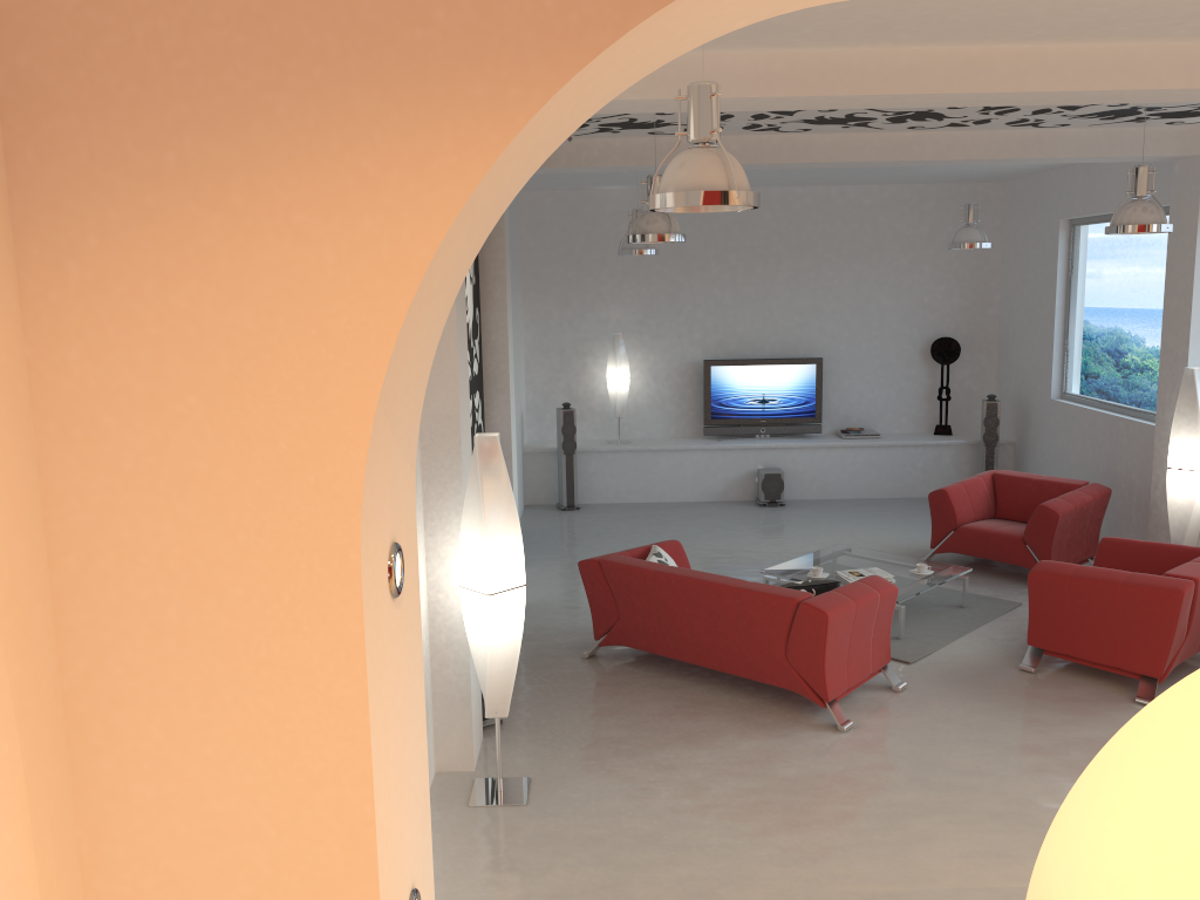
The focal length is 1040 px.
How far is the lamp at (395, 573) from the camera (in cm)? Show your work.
Edges: (396, 542), (395, 598)
True size ≈ 10.3 cm
Apparent size = √((396 − 395)² + (598 − 542)²) = 56 px
Distance from the camera = focal length × true size ÷ apparent size = 1040 × 10.3 ÷ 56 = 191.3 cm
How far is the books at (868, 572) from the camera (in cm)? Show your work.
Edges: (836, 574), (894, 575)
True size ≈ 42.5 cm
Apparent size = √((894 − 836)² + (575 − 574)²) = 58 px
Distance from the camera = focal length × true size ÷ apparent size = 1040 × 42.5 ÷ 58 = 762.1 cm
